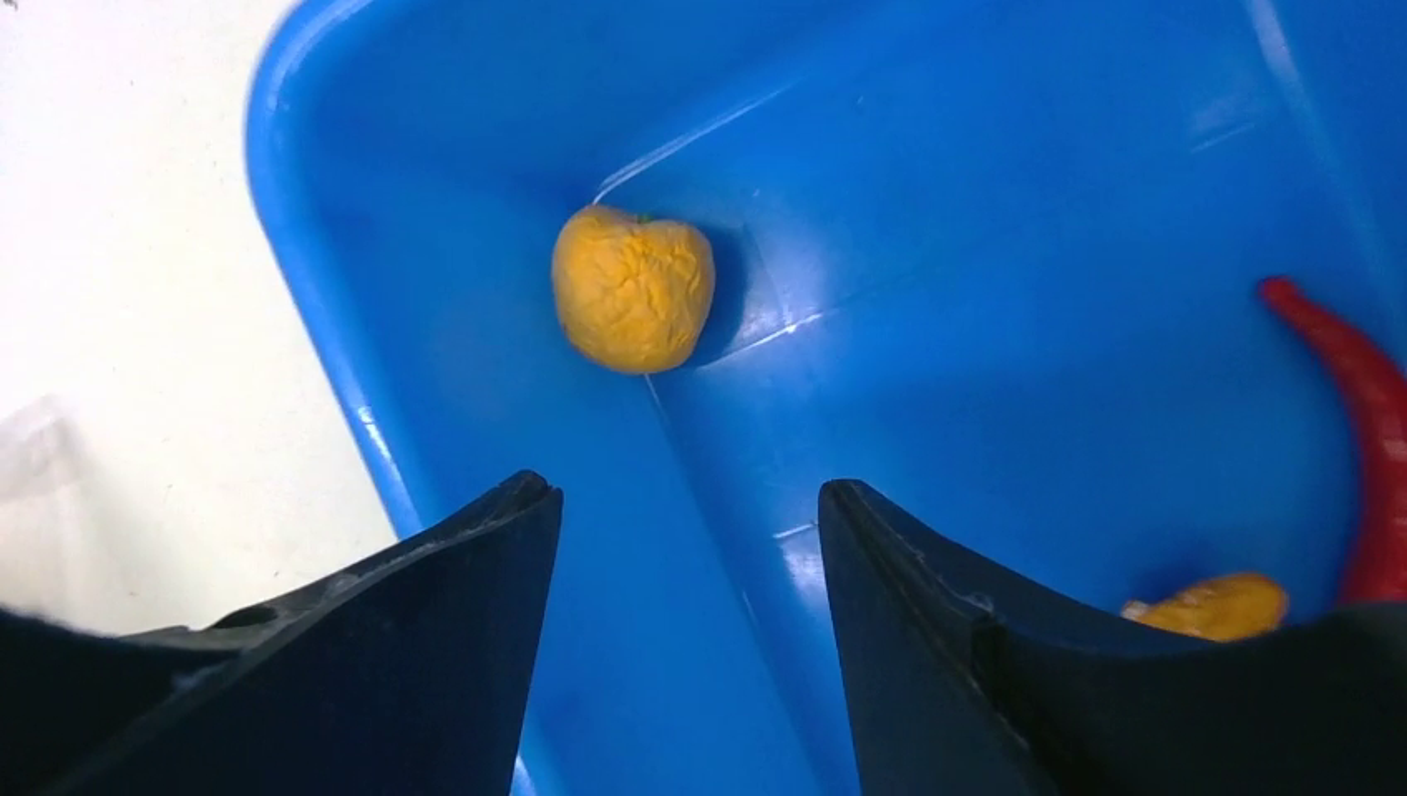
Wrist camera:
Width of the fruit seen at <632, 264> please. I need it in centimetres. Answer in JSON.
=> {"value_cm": 5.4}
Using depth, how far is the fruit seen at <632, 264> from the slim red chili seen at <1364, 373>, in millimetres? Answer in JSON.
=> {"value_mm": 226}
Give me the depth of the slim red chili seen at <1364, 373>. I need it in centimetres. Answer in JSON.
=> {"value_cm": 21.4}
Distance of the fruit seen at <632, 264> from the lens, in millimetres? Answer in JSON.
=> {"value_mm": 233}
